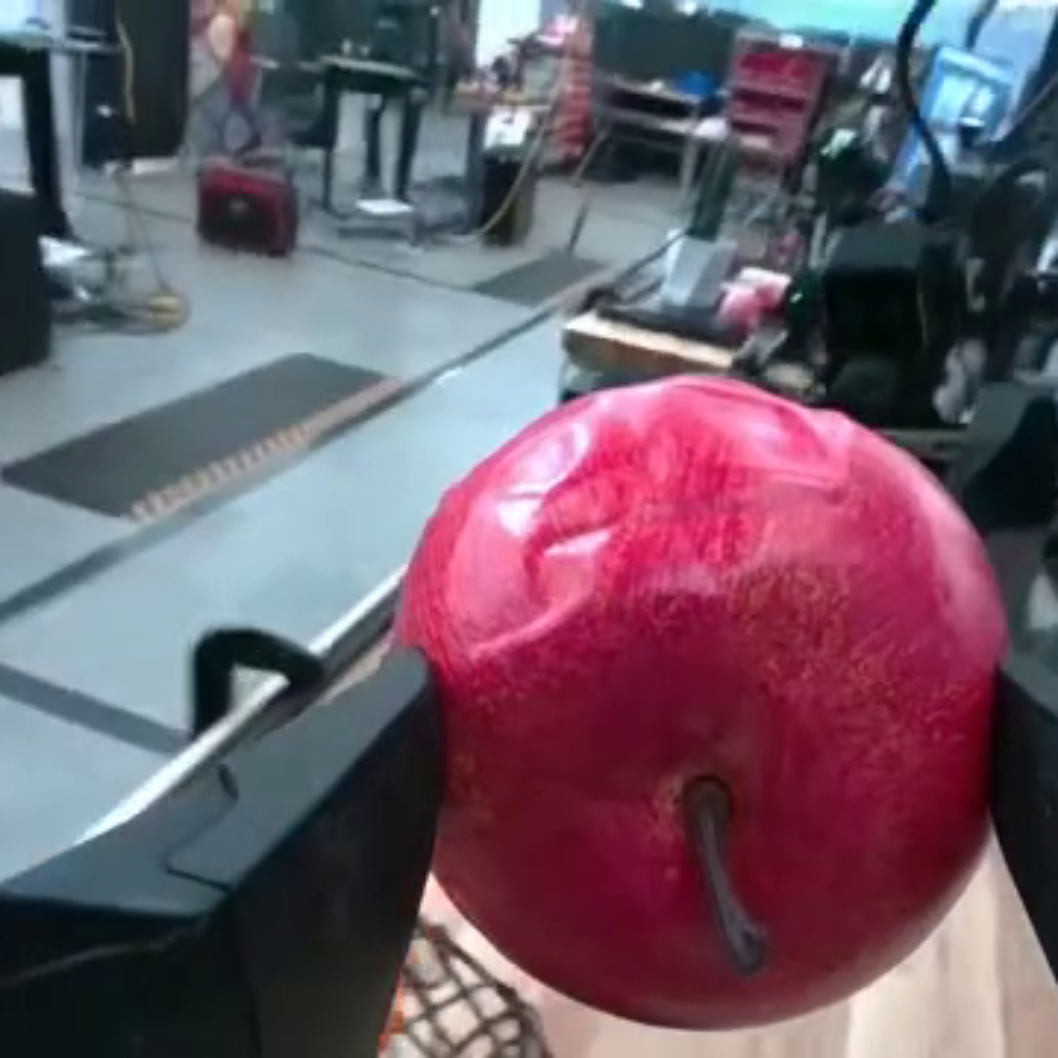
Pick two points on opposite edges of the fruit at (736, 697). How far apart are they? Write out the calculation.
Physical span ≈ 6.1 cm
Opposite edges: (445, 746), (1001, 654)
Span in pixels = √((1001 − 445)² + (746 − 654)²) = 564 px
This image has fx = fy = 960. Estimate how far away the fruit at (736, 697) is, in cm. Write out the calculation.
Depth = focal length × physical span ÷ span in pixels = 960 × 6.1 ÷ 564 = 10.4 cm
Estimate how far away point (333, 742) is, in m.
0.08
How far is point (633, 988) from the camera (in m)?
0.10
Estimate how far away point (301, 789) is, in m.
0.07
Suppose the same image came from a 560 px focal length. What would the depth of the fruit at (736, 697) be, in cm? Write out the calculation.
Depth = focal length × physical span ÷ span in pixels = 560 × 6.1 ÷ 564 = 6.1 cm
